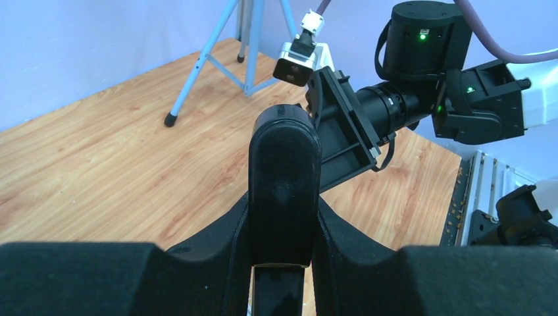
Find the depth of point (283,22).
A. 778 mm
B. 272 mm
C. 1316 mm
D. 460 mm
A. 778 mm
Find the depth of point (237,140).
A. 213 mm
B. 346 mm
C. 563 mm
C. 563 mm
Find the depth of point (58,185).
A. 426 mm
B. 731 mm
A. 426 mm
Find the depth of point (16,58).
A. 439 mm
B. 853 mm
A. 439 mm
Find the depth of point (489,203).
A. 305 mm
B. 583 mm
B. 583 mm
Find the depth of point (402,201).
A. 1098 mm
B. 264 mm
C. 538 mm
C. 538 mm
